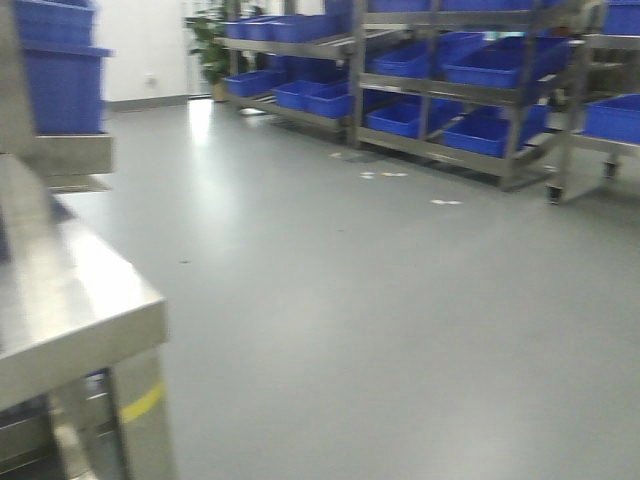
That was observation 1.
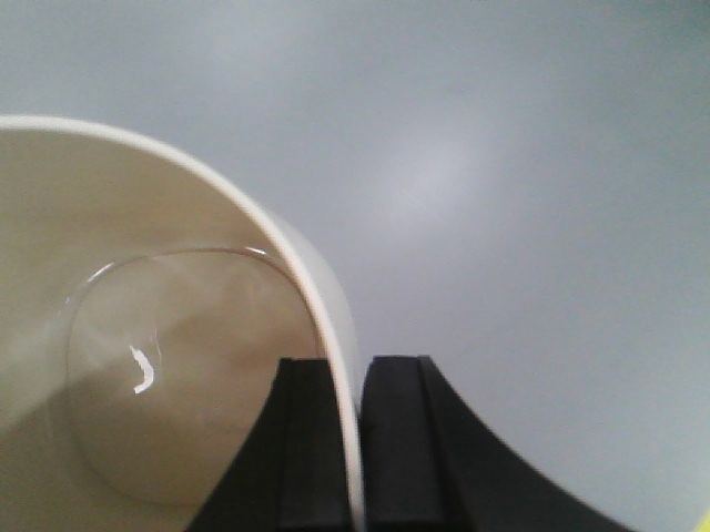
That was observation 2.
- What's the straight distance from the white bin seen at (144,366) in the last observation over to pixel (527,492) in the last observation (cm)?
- 14.7 centimetres.
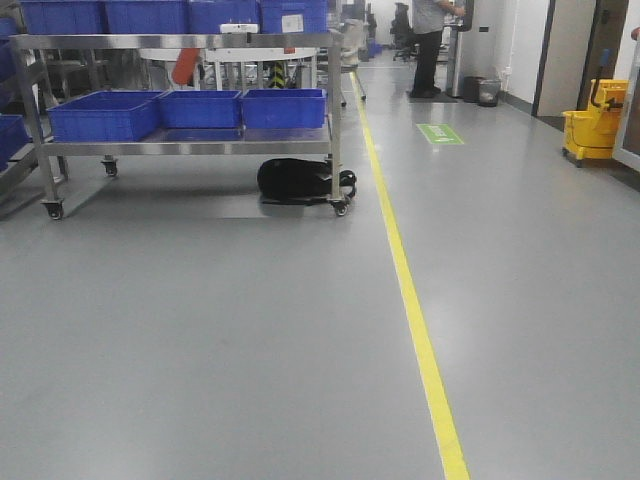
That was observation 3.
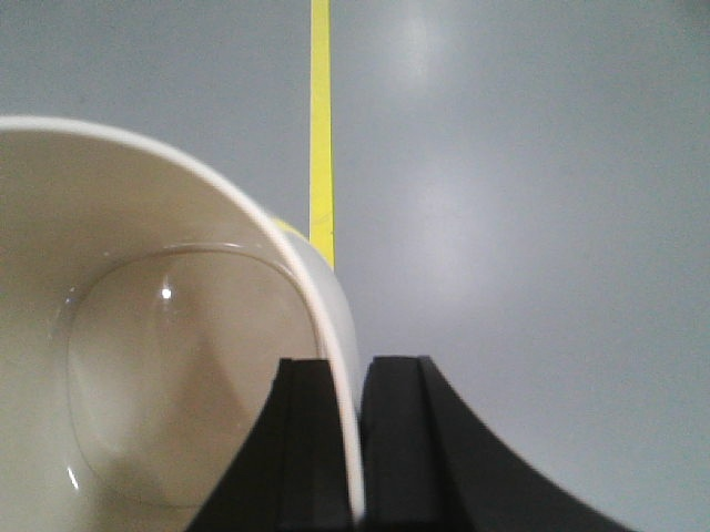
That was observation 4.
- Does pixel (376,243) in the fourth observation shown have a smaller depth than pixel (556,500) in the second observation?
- No.
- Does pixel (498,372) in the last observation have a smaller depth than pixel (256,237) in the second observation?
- No.
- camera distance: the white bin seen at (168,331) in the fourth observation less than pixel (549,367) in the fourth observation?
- Yes.
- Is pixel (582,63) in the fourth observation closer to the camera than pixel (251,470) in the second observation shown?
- No.
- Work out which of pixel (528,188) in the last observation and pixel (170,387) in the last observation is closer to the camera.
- Pixel (170,387) in the last observation.
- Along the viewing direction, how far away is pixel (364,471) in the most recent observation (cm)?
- 8.6 centimetres.
